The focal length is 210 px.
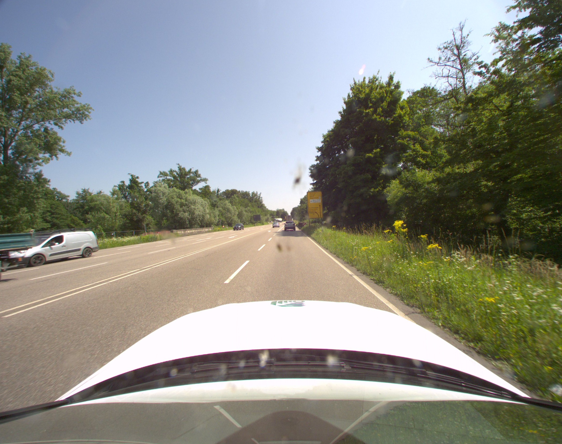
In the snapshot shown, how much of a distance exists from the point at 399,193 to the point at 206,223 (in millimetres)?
63473

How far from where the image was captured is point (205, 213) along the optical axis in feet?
210

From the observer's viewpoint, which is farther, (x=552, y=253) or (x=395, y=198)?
(x=395, y=198)

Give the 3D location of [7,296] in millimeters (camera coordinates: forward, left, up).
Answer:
(5219, 6895, -1861)

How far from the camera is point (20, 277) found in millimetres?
7470

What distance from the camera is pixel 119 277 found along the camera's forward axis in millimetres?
6434

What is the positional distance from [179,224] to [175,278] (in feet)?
189

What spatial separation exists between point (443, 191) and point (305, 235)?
13.1m

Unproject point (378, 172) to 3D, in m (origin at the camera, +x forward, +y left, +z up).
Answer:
(24.00, -10.65, 5.41)

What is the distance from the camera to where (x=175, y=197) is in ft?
188

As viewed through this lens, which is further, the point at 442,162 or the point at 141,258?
the point at 442,162

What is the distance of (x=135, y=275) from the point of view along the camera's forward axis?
6676mm

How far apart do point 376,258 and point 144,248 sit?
19385 mm

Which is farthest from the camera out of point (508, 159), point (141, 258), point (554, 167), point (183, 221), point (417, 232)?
point (183, 221)

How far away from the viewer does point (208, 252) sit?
11.1 metres

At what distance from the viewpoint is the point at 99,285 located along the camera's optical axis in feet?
18.6

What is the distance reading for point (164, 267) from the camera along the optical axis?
7.53 metres

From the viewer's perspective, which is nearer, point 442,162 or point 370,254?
point 370,254

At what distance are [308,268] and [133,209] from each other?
40.1 metres

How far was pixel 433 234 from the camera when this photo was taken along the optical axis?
16.2 m

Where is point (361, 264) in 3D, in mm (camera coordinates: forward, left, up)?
(6977, -2555, -1422)

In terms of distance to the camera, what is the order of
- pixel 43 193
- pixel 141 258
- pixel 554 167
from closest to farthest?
pixel 554 167 < pixel 141 258 < pixel 43 193

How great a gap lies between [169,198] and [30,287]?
54.7 m
